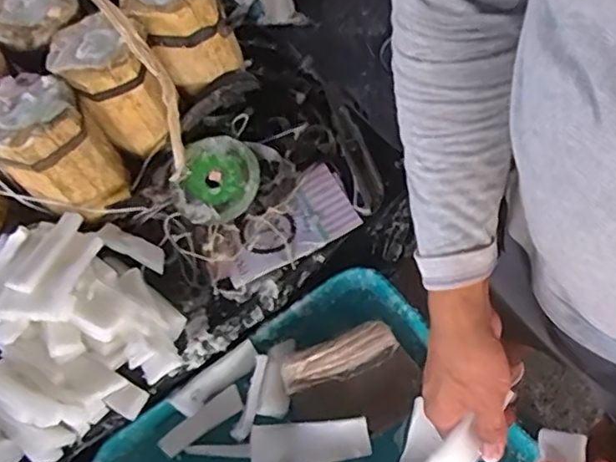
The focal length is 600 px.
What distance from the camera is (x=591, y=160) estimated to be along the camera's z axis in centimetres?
27.1

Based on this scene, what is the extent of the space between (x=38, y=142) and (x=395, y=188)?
1.116 ft

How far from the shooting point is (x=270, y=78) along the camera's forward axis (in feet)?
2.574

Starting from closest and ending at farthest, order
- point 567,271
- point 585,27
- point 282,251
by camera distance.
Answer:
point 585,27 → point 567,271 → point 282,251

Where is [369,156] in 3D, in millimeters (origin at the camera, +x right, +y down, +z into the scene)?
(70, -80, 664)

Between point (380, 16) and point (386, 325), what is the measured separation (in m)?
1.350

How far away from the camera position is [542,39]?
298mm

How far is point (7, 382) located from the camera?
1.912 feet

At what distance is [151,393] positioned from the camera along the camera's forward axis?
0.593m

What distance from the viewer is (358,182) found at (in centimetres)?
65.0

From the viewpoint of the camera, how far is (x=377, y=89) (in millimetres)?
1665

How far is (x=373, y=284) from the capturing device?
0.636 m

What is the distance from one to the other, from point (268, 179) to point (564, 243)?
38.4 cm

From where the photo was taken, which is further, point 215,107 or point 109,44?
point 215,107

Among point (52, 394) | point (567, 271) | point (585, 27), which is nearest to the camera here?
point (585, 27)

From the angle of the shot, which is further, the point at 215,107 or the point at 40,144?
the point at 215,107

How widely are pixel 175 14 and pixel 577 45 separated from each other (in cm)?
47.0

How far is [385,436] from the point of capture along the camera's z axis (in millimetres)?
566

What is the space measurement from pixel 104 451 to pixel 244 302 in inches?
7.44

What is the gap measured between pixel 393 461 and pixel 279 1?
153.7 cm

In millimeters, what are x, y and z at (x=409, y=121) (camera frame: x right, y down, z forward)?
(75, -78, 434)

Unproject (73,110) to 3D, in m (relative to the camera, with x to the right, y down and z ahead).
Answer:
(-0.202, -0.104, 0.592)
